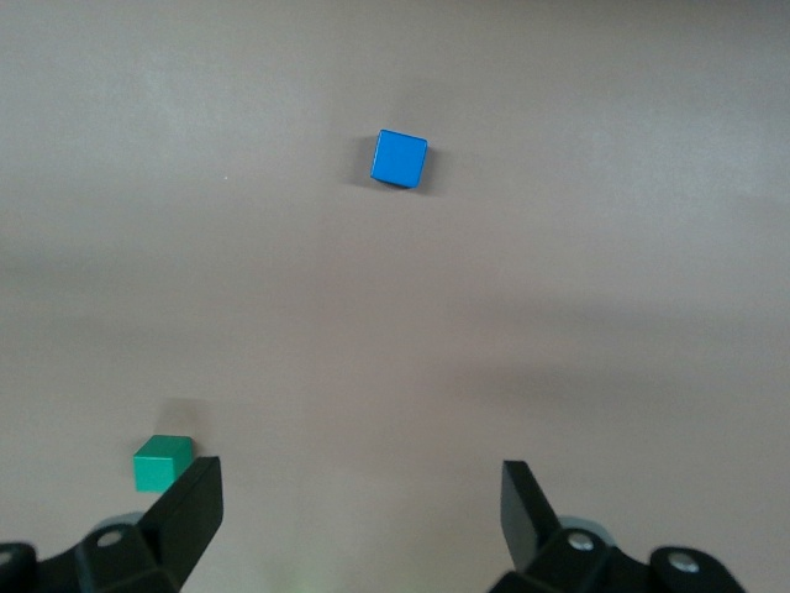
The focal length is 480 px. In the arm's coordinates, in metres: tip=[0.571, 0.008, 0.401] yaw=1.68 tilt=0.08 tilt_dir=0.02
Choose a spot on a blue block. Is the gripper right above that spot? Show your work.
Blue block: pixel (399, 157)
Where the gripper would land: (387, 281)
Error right in the picture ≈ 0.015 m
Error up in the picture ≈ 0.135 m
Picture right, in the arm's axes = (cos(yaw), sin(yaw)) = (cos(1.68), sin(1.68)) = (-0.109, 0.994)
Picture up, in the arm's axes = (-sin(yaw), cos(yaw)) = (-0.994, -0.109)
Move = error right · picture right + error up · picture up = 0.015 · (-0.109, 0.994) + 0.135 · (-0.994, -0.109) = (-0.136, 0.000) m
Target = tip + move = (0.571, 0.008) + (-0.136, 0.000) = (0.435, 0.008) m
Distance to move = √((-0.136)² + 0.000²) = 0.136 m
Lined up (within 0.02 m)? 0.136 ≥ 0.02, so no
